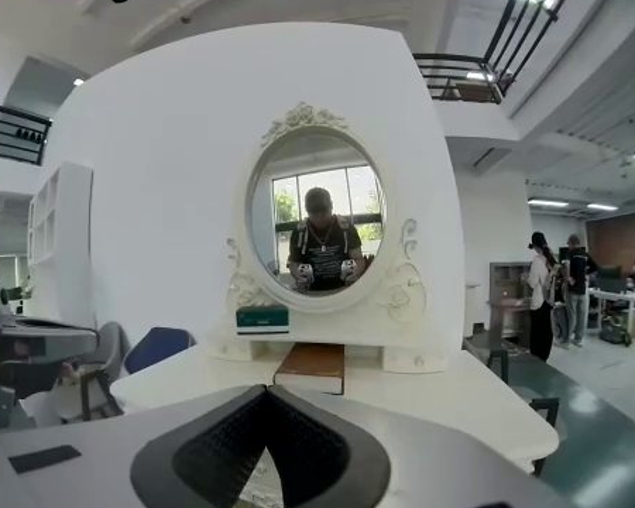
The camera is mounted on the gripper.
From the viewpoint of this photo, the point at (91, 210) is 93cm away.
The point at (162, 208) sits 79cm from the camera.
Looking through the camera, the point at (140, 102) is about 89cm away.
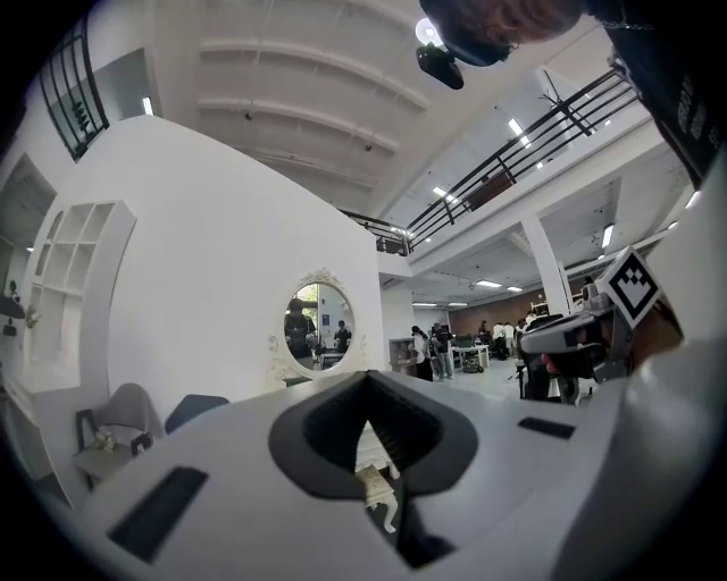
From the viewpoint of this photo, the point at (277, 144) is 335cm away.
The point at (487, 346) sits 466cm from the camera.
Looking through the camera, the point at (419, 153) is about 332cm away.
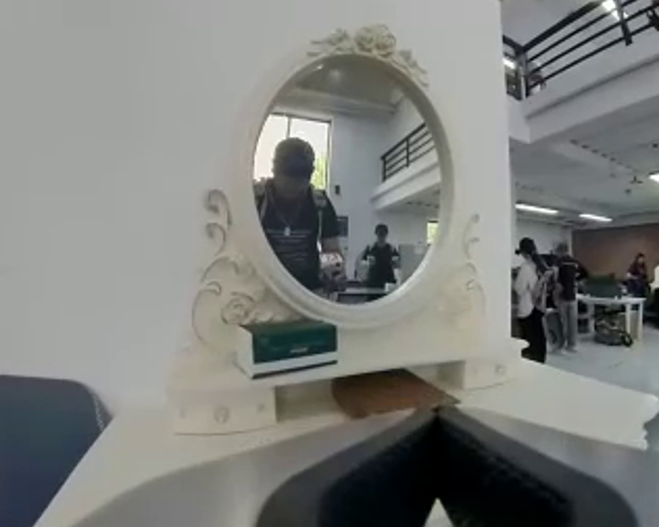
From the viewpoint of this photo, the point at (499, 403) is 52cm away.
The point at (313, 30) sits 63cm from the camera.
Looking through the camera, the point at (651, 240) is about 391cm away.
